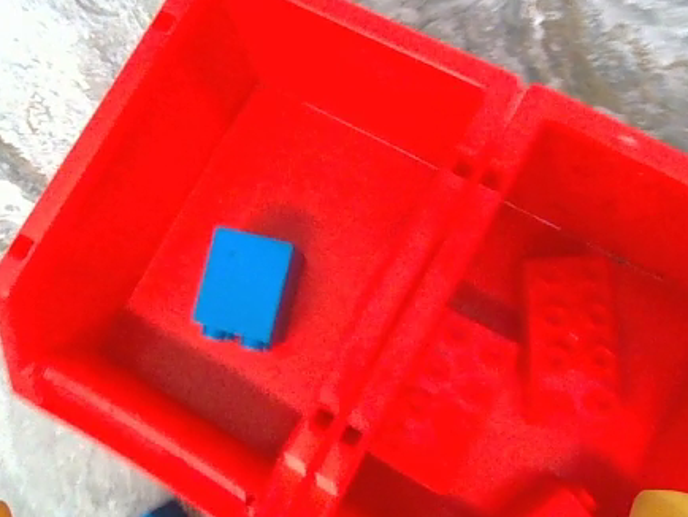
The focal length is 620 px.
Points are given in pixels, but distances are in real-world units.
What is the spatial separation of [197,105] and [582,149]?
0.143 m

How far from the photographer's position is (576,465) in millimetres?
244

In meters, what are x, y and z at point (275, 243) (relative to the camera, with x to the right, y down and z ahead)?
(-0.026, -0.006, 0.235)

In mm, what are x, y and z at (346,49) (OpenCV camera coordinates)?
(1, -72, 220)

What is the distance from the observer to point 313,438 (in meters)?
0.179

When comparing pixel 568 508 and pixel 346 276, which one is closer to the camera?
pixel 568 508

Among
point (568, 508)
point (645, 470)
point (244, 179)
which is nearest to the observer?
point (568, 508)

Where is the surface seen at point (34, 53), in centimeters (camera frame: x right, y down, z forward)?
(-15.2, -10.0, 30.0)

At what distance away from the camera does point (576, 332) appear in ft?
0.777

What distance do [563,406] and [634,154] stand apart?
0.096 meters

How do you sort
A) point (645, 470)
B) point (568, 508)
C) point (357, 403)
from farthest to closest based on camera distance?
1. point (645, 470)
2. point (568, 508)
3. point (357, 403)

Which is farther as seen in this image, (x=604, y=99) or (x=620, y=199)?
(x=604, y=99)

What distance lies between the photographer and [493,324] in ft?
0.837

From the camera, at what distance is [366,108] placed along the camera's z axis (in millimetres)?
255

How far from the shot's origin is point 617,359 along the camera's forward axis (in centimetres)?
25.1

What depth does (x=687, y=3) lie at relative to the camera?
0.286 metres

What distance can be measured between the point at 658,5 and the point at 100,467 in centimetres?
31.9

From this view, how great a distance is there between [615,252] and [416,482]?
124 mm

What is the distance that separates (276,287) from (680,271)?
0.506ft

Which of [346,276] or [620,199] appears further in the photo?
[346,276]

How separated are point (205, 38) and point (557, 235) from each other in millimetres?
159

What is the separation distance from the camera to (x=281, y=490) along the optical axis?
0.187m

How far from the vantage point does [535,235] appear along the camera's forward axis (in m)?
0.261
